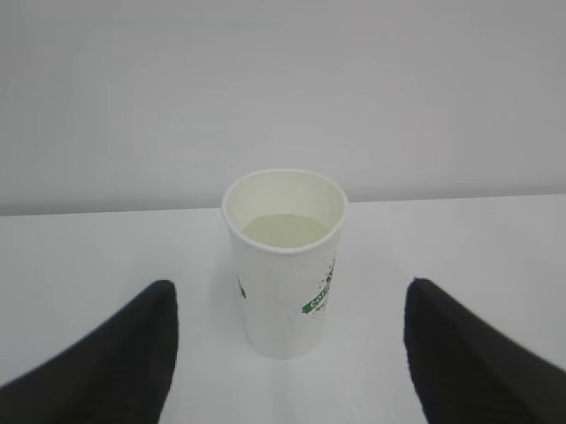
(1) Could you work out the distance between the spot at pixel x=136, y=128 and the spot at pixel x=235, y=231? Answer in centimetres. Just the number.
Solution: 23.8
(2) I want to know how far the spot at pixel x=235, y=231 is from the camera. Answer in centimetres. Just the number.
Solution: 24.7
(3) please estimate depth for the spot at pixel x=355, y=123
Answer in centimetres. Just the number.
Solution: 44.7
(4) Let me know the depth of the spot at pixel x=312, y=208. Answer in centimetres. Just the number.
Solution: 30.1
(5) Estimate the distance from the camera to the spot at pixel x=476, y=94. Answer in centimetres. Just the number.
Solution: 43.7
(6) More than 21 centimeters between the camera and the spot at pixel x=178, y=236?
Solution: yes
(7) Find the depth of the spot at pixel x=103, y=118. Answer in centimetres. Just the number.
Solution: 42.4
